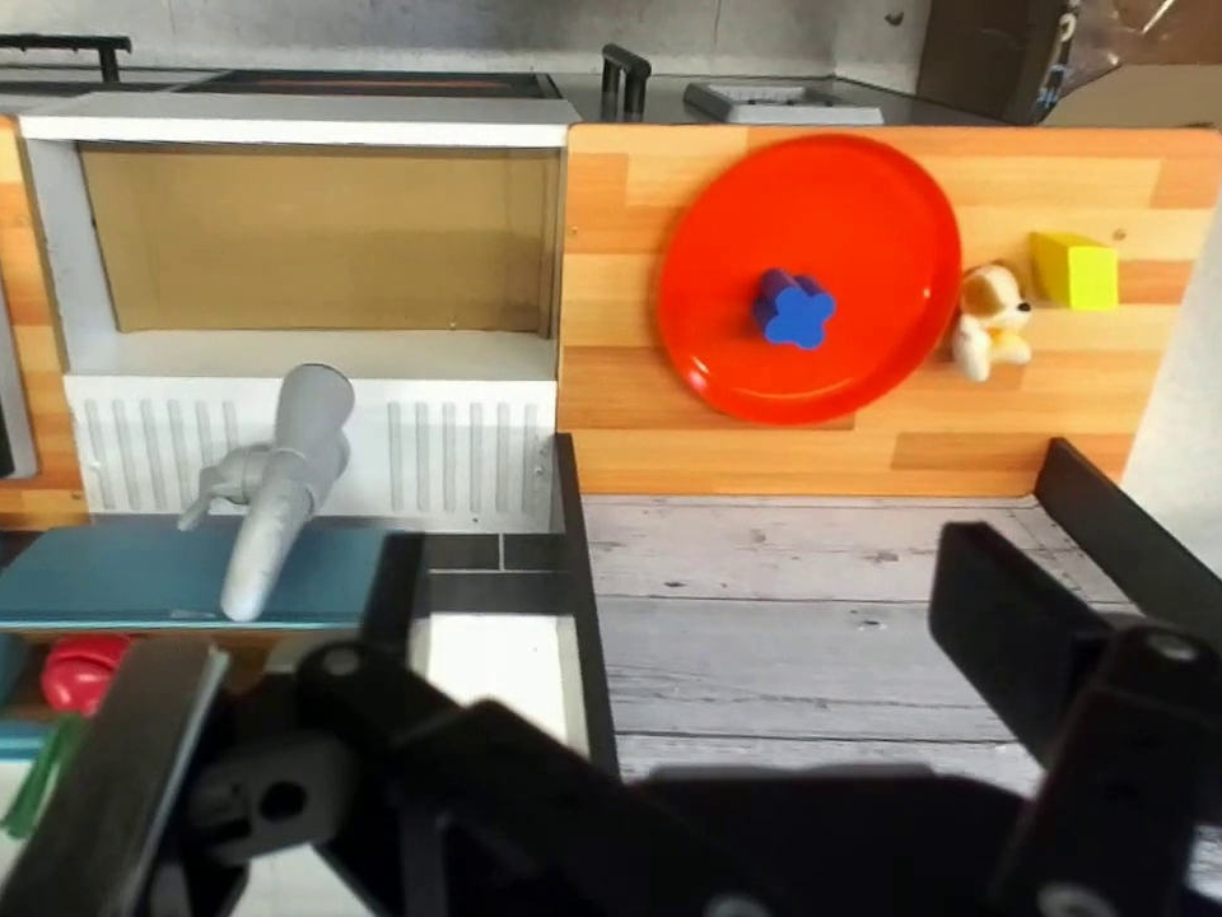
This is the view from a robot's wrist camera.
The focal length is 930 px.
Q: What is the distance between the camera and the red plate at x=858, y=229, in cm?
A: ~56.8cm.
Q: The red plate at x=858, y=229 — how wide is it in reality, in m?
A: ~0.185m.
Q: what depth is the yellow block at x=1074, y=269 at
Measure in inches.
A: ~22.2in.
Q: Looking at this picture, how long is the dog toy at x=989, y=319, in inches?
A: ~2.6in.
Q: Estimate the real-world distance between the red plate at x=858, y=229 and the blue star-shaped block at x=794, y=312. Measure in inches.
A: ~2.8in.
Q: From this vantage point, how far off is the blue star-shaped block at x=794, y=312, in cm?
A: ~55.1cm.
